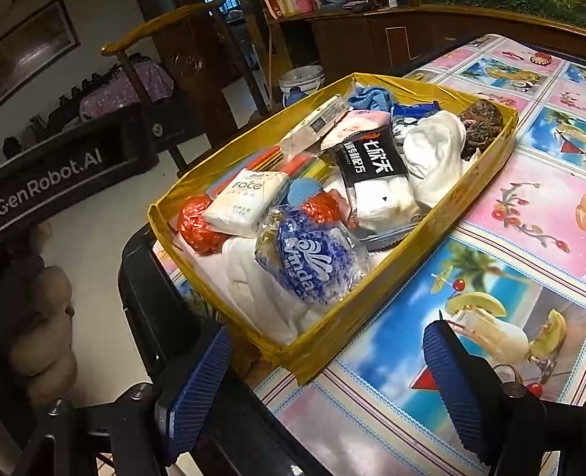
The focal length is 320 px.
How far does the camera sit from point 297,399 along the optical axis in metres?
0.173

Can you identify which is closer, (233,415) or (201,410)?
(201,410)

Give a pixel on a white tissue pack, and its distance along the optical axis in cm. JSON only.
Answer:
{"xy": [246, 199], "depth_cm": 24.2}

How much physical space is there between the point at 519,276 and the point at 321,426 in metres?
0.159

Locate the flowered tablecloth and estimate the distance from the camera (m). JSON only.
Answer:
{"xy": [558, 380], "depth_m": 0.124}

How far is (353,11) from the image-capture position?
1.260 m

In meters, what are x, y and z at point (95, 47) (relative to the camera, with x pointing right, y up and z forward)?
(-2.711, 2.512, 3.198)

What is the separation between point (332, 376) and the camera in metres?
0.178

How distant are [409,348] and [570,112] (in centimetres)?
38.8

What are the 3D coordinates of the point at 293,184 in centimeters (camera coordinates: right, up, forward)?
(0.0, 4.2, 25.8)

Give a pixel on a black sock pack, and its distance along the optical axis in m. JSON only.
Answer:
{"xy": [372, 172], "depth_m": 0.227}

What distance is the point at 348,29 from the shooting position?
1.354 meters

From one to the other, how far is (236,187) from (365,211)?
4.12 inches

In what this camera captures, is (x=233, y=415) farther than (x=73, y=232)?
No

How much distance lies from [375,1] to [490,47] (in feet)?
3.671

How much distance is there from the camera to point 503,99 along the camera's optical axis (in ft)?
1.100

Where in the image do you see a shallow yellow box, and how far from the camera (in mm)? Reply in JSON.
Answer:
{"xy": [437, 222], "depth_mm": 197}

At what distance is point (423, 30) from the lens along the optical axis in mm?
1183

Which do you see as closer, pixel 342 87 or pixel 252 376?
pixel 252 376

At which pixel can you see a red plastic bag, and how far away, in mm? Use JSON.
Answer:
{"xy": [199, 225], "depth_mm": 266}

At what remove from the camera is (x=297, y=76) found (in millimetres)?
1818

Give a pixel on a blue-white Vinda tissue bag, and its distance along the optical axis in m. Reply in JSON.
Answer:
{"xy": [311, 262], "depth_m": 0.187}

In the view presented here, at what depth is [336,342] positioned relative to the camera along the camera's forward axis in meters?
0.177
